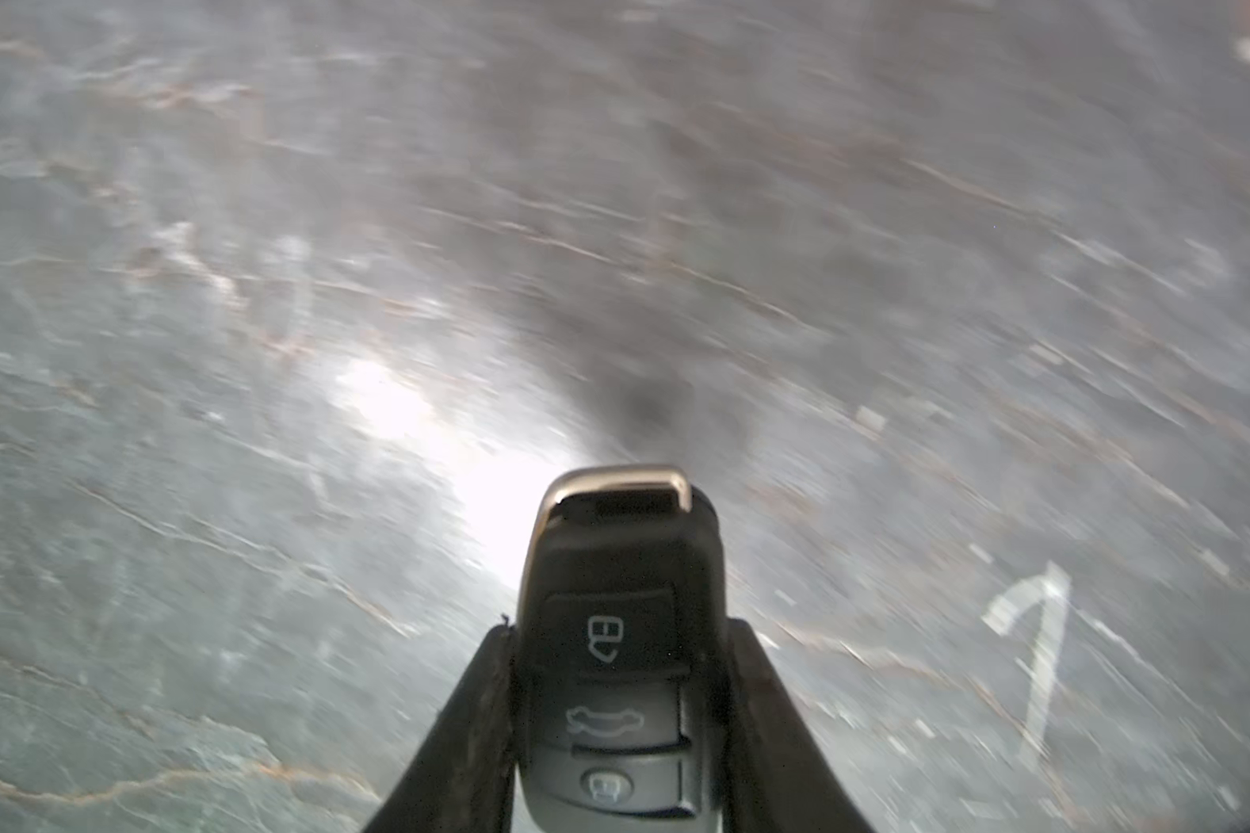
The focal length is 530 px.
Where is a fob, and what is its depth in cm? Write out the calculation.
Pixel: (622, 590)
Opposite edges: (514, 661), (725, 661)
Size in pixels = 725 - 514 = 211 px
True size: about 3.2 cm
Distance from the camera = focal length * true size / size in pixels = 530 * 3.2 / 211 = 8.0 cm
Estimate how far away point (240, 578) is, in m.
0.145
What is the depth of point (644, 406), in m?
0.135
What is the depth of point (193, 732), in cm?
15.8
